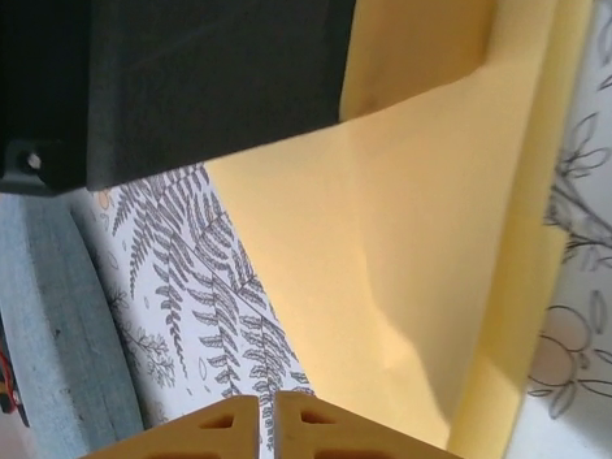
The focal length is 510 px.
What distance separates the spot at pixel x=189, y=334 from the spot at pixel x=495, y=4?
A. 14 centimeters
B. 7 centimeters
A.
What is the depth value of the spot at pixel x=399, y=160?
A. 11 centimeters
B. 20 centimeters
A.
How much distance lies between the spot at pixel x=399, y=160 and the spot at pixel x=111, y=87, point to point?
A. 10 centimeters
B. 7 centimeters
B.
